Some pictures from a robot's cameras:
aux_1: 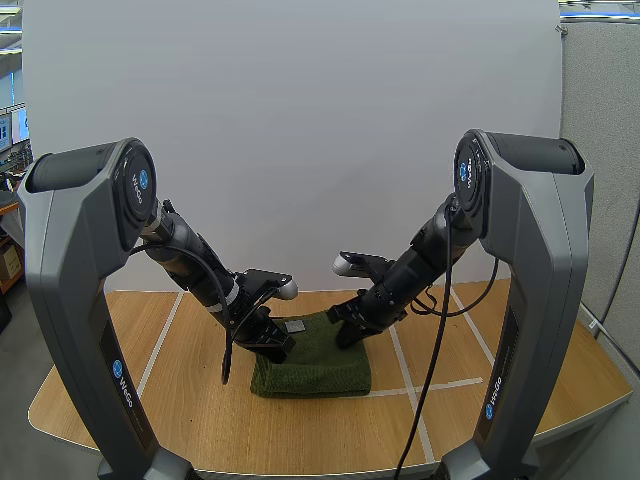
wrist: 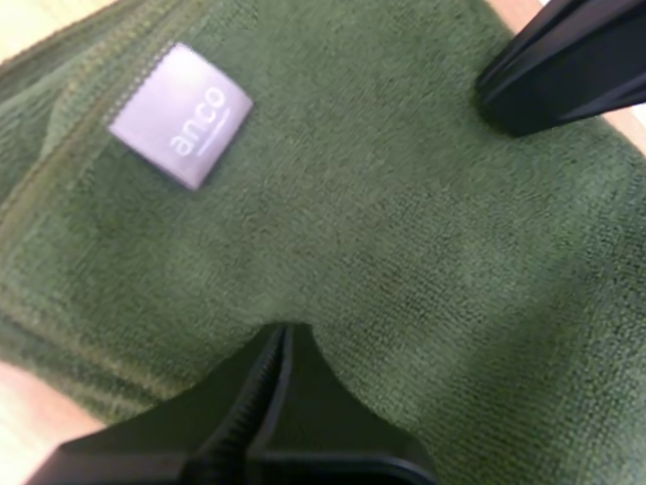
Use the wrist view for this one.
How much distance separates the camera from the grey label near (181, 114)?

101 mm

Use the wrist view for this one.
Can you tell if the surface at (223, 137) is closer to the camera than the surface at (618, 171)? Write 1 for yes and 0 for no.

1

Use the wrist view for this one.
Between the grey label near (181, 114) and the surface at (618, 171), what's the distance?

158 mm

